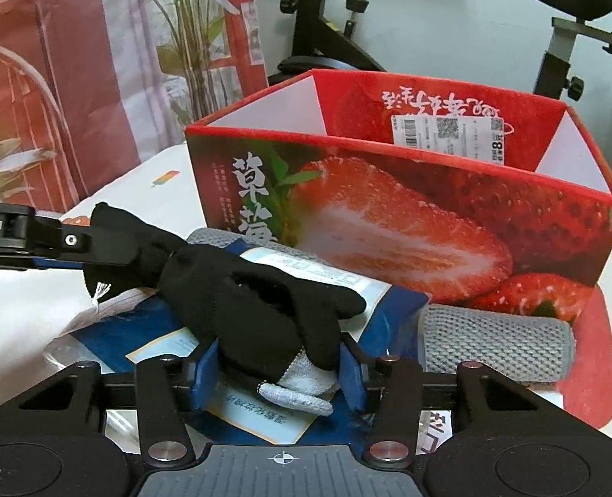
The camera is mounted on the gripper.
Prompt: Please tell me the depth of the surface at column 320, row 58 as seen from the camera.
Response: 84.8 cm.

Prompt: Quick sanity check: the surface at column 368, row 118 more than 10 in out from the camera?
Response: Yes.

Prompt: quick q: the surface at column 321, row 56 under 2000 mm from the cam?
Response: Yes.

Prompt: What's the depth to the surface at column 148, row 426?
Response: 6.1 cm.

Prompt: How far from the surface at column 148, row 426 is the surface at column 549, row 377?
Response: 21.0 cm.

